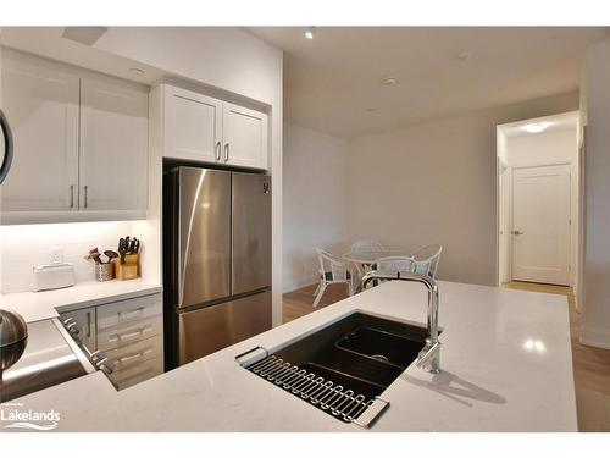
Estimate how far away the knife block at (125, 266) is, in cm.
212.6
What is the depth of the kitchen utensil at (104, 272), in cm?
208.5
